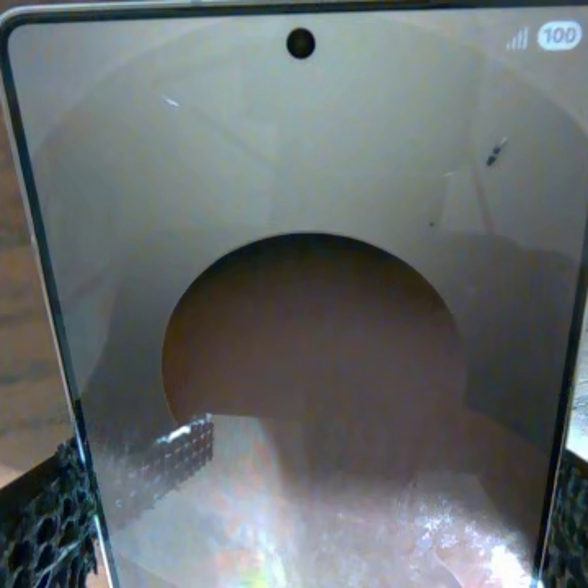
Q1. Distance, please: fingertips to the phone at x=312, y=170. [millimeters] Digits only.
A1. 57

